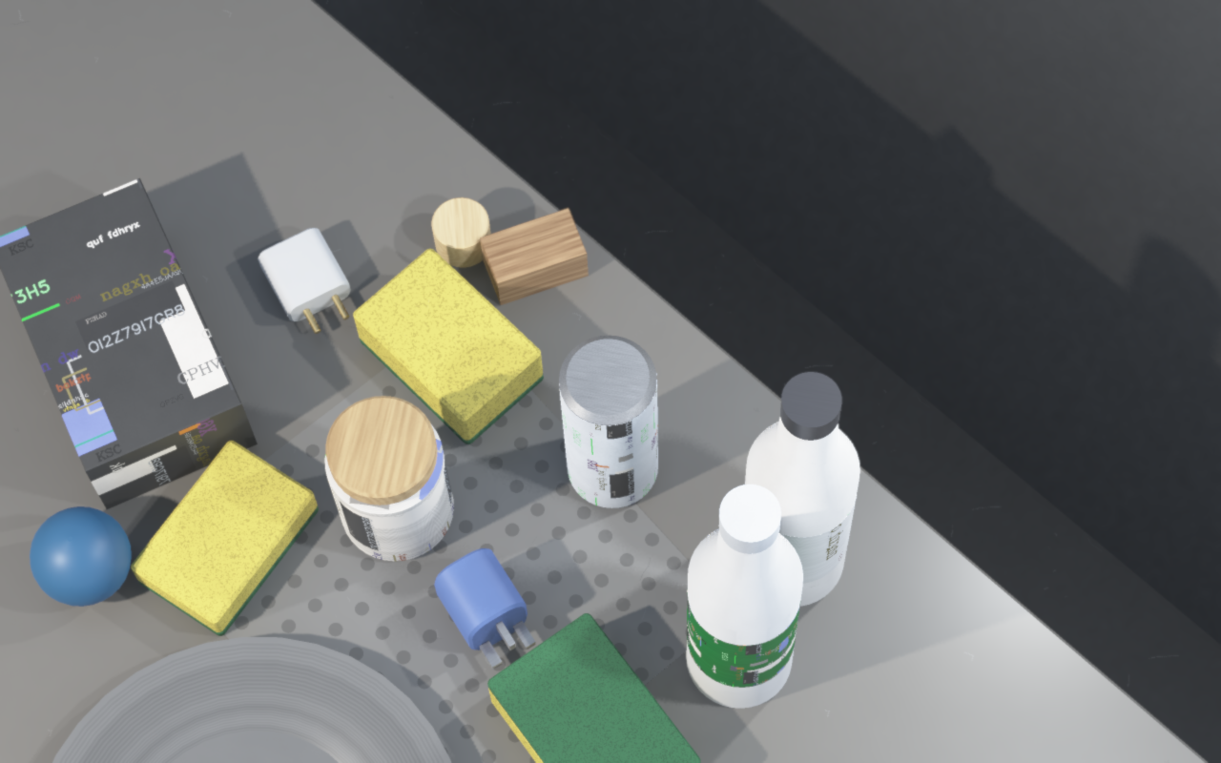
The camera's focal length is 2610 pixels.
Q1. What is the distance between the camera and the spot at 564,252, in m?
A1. approx. 1.6 metres

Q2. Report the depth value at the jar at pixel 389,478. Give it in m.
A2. approx. 1.4 metres

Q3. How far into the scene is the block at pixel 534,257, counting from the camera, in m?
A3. approx. 1.6 metres

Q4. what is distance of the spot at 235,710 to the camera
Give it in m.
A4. approx. 1.5 metres

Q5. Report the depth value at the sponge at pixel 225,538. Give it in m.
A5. approx. 1.5 metres

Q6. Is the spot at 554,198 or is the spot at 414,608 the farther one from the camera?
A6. the spot at 554,198

